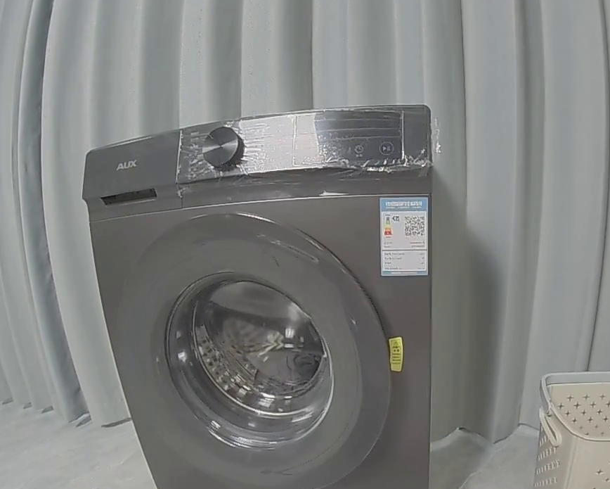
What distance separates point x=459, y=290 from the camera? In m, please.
0.924
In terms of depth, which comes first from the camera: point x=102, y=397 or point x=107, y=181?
point x=107, y=181
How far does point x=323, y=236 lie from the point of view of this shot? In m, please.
0.531
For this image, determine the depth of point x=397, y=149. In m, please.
0.484
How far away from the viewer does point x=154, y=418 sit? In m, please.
0.632
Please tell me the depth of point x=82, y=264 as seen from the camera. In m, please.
1.228
